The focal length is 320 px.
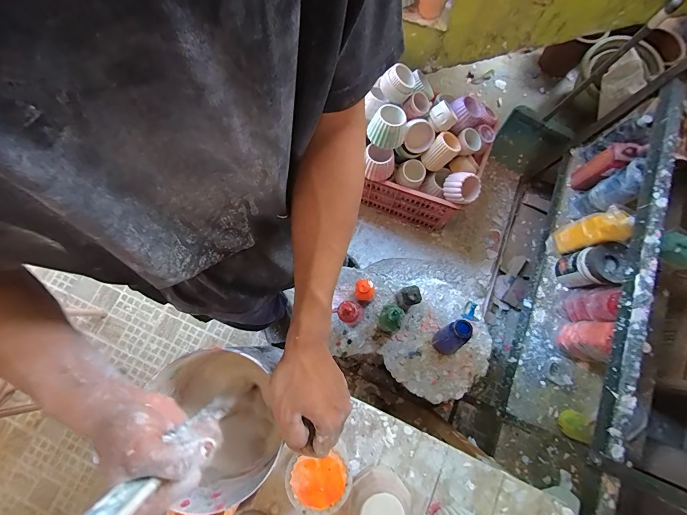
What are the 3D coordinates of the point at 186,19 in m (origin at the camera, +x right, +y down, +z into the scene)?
(-0.080, -0.121, 0.162)

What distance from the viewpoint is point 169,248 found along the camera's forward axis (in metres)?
0.293

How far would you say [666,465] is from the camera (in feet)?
2.954

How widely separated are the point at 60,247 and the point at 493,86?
1.853m

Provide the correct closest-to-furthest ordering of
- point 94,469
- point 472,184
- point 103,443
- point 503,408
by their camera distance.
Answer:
point 103,443, point 503,408, point 472,184, point 94,469

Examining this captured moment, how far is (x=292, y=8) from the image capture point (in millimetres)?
190

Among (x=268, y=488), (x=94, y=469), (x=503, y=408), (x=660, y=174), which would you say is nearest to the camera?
(x=268, y=488)

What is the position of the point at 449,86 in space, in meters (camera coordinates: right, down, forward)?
(0.506, -0.816, 1.527)

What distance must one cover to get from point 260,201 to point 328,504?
426 millimetres

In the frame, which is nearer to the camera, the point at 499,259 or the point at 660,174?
the point at 660,174

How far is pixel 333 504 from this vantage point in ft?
1.470

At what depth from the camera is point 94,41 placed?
152mm

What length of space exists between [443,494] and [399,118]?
925mm

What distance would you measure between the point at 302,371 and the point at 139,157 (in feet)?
0.760

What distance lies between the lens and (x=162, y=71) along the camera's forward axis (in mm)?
177

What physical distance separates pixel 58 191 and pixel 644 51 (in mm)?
2029

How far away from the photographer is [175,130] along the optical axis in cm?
22.0

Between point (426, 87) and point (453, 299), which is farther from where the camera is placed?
point (426, 87)

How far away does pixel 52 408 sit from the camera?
0.859 feet

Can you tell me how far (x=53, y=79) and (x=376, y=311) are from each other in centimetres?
88.0

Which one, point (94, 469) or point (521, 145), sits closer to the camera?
point (94, 469)

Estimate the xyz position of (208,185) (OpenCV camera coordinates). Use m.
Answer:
(-0.120, -0.065, 0.285)

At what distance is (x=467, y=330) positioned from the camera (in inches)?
30.06
